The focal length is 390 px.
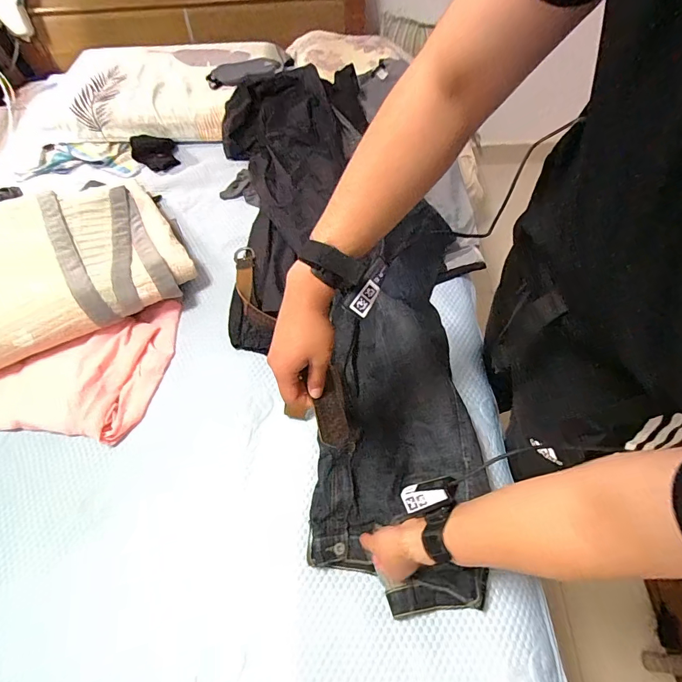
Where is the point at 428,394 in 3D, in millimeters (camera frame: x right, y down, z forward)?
(168, 102, 759)

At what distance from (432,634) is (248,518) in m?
0.34

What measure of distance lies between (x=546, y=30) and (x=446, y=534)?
19.12 inches

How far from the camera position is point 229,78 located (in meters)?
1.19

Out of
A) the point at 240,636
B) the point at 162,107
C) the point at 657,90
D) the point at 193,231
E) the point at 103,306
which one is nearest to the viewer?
the point at 657,90

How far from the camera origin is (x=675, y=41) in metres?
0.20

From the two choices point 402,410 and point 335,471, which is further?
point 402,410

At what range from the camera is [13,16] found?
140.5cm

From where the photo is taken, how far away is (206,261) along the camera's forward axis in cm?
96.9

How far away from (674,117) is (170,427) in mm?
801

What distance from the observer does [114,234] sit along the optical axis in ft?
3.01

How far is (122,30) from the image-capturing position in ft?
4.82

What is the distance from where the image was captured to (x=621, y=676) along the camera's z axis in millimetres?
1068

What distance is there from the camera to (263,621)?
59.2 centimetres

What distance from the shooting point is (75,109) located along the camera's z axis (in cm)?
116.3

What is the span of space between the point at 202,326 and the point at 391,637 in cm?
68.5

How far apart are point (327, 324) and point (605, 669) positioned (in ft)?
4.50

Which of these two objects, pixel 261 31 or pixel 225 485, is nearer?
pixel 225 485

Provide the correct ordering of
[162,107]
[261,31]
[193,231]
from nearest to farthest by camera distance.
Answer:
[193,231]
[162,107]
[261,31]

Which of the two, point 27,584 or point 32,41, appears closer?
point 27,584

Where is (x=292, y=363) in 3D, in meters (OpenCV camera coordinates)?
(-0.053, 0.025, 0.433)

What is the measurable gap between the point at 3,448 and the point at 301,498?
594 mm

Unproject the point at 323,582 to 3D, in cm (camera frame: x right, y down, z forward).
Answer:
(-2.8, 38.2, 62.4)
